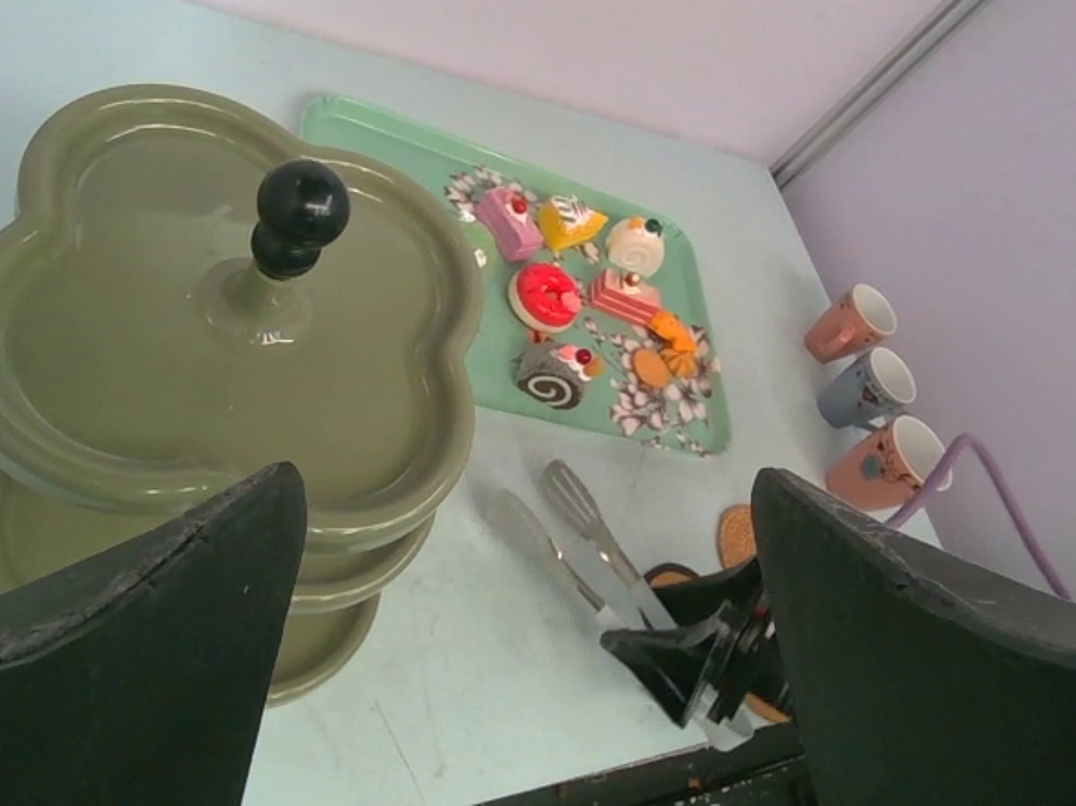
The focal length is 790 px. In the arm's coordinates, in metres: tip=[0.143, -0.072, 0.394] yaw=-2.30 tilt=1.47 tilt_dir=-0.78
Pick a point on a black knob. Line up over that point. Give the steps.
Black knob: pixel (304, 198)
Going straight down, the gripper lands at: (197, 751)
Error right in the image: about -0.041 m (measured parallel to the ground, though from here the point appears right of the landing spot)
Error up in the image: about 0.118 m
Image right, in the arm's axes = (cos(yaw), sin(yaw)) = (cos(-2.30), sin(-2.30)) = (-0.666, -0.746)
Image up, in the arm's axes = (-sin(yaw), cos(yaw)) = (0.746, -0.666)
Move = error right * image right + error up * image up = -0.041 * (-0.666, -0.746) + 0.118 * (0.746, -0.666) = (0.115, -0.048) m
New position = tip + move = (0.143, -0.072) + (0.115, -0.048) = (0.258, -0.120) m
Distance to move = sqrt(0.115^2 + (-0.048)^2) = 0.125 m
Already lined up (within 0.02 m)? 0.125 >= 0.02, so no
